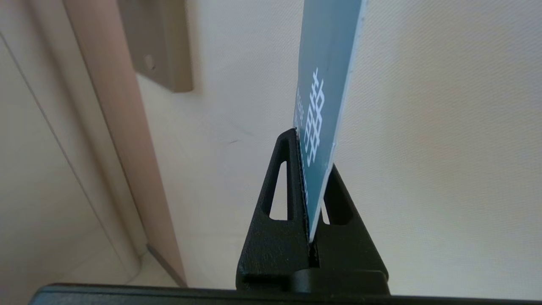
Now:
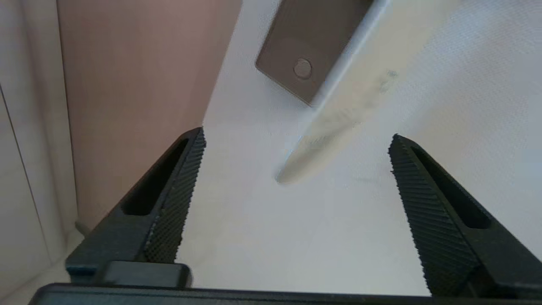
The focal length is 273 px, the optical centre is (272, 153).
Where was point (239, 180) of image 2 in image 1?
[180, 171]
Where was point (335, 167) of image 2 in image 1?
[212, 140]
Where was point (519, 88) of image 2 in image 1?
[253, 30]
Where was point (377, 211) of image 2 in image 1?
[250, 173]
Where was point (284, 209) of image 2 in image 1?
[209, 189]
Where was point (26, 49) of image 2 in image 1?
[70, 108]
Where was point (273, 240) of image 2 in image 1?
[218, 221]
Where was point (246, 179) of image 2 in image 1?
[182, 169]
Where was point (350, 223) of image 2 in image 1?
[243, 190]
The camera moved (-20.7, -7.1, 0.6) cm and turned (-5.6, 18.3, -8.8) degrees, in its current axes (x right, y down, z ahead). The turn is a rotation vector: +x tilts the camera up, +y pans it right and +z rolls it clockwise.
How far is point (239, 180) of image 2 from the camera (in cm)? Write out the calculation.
In image 1: (180, 171)
Lens distortion: small
Without the rotation = (180, 171) rotated by (5.6, -18.3, 8.8) degrees = (67, 120)
Shift in x = 67 - 239 = -172 px
Pixels from centre = 67 - 272 = -205 px
Depth = (focal length * move right - pixels from centre * move ahead) / shift = (273 * (-20.7) - (-205) * 0.6) / (-172) = (-5651.1 - (-123)) / (-172) = -5528.1 / (-172) = 32.1 cm
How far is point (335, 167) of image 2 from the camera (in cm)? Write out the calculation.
In image 1: (212, 140)
Lens distortion: small
Without the rotation = (212, 140) rotated by (5.6, -18.3, 8.8) degrees = (114, 92)
Shift in x = 114 - 335 = -221 px
Pixels from centre = 114 - 272 = -158 px
Depth = (focal length * move right - pixels from centre * move ahead) / shift = (273 * (-20.7) - (-158) * 0.6) / (-221) = (-5651.1 - (-94.8)) / (-221) = -5556.3 / (-221) = 25.1 cm
